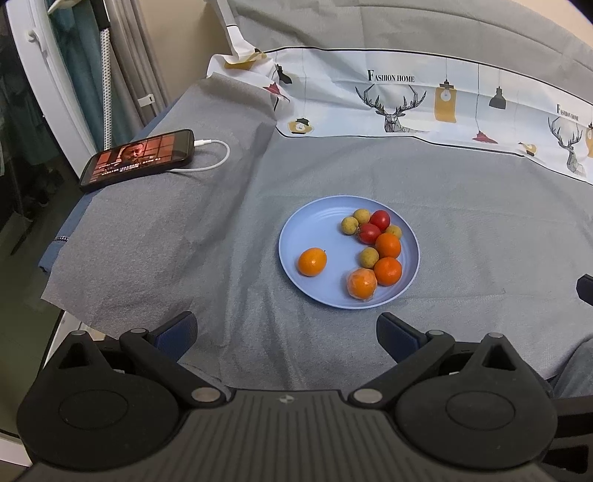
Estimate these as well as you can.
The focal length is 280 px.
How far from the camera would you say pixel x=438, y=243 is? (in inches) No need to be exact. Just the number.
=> 15
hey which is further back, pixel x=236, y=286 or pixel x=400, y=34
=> pixel x=400, y=34
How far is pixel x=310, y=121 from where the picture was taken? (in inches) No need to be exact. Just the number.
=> 24
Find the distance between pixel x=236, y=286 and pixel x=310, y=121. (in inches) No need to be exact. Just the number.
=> 18
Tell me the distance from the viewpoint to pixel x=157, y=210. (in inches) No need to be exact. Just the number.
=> 10
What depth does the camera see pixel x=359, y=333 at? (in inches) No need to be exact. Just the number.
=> 12
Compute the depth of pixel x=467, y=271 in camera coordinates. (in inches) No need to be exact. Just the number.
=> 13
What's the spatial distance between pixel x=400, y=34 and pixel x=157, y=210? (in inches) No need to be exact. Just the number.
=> 25
